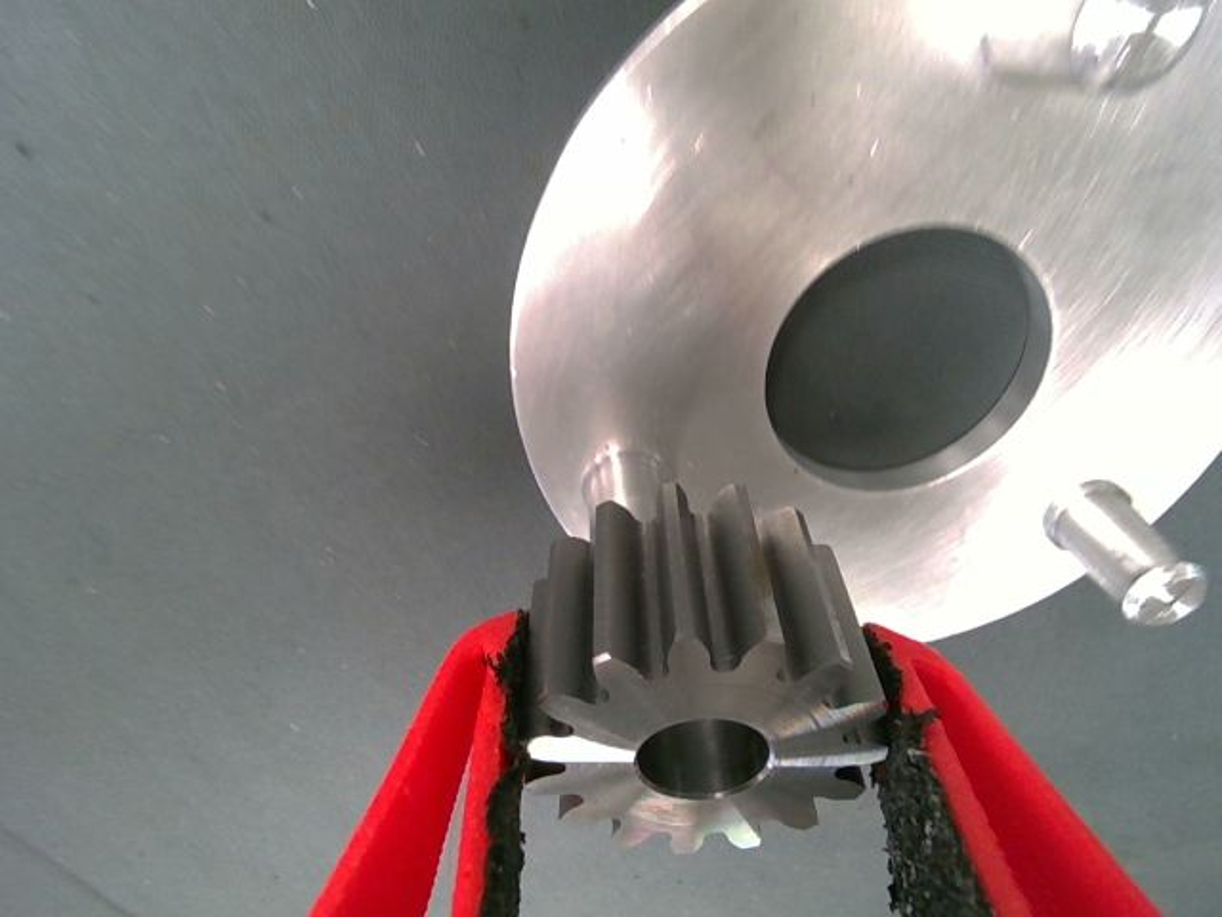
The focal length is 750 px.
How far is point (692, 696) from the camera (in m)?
0.078
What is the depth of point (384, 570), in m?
0.150
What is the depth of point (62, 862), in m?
0.195
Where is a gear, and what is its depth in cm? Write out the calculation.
Location: (707, 688)
Opposite edges: (531, 668), (873, 668)
Apparent size = 873 − 531 = 342 px
Actual size ≈ 3.7 cm
Distance = focal length × actual size ÷ apparent size = 750 × 3.7 ÷ 342 = 8.1 cm
